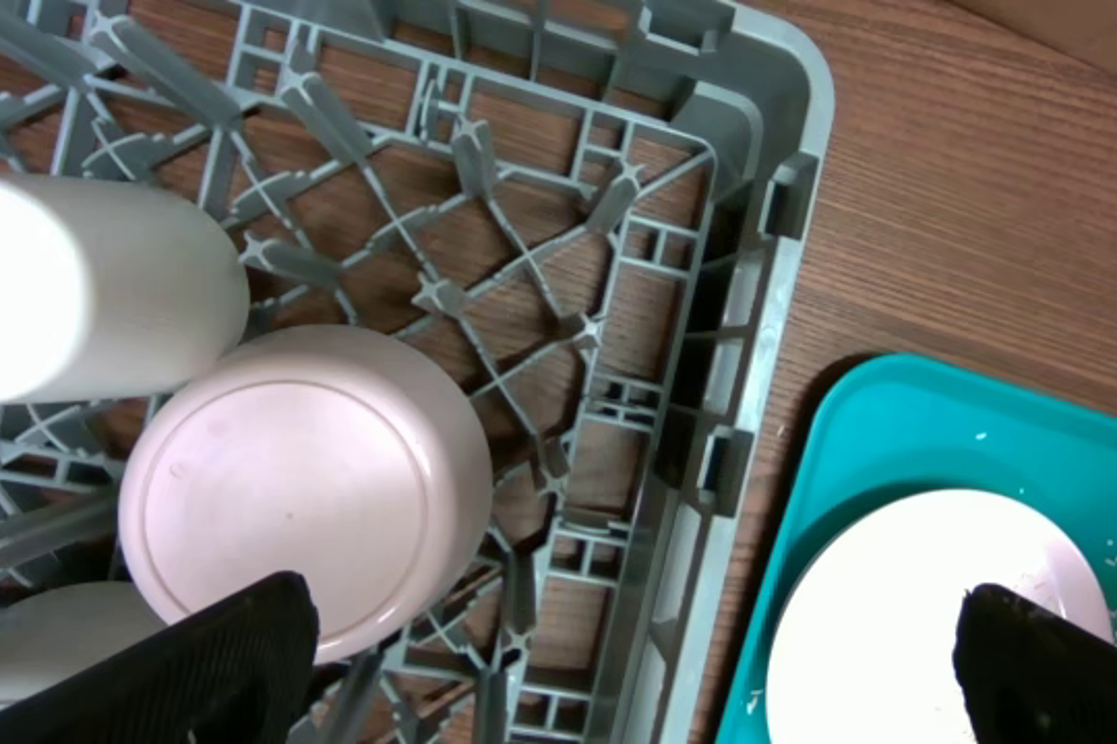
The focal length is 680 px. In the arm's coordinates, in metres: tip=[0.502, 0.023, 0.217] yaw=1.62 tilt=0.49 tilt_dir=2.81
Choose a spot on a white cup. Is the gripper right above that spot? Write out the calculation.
White cup: pixel (110, 290)
Going straight down, the gripper lands at: (547, 451)
Error right in the picture ≈ -0.120 m
Error up in the picture ≈ 0.053 m
Picture right, in the arm's axes = (cos(yaw), sin(yaw)) = (cos(1.62), sin(1.62)) = (-0.049, 0.999)
Picture up, in the arm's axes = (-sin(yaw), cos(yaw)) = (-0.999, -0.049)
Move = error right × picture right + error up × picture up = -0.120 × (-0.049, 0.999) + 0.053 × (-0.999, -0.049) = (-0.047, -0.122) m
New position = tip + move = (0.502, 0.023) + (-0.047, -0.122) = (0.455, -0.099) m
Distance to move = √((-0.047)² + (-0.122)²) = 0.131 m
Lined up (within 0.02 m)? 0.131 ≥ 0.02, so no
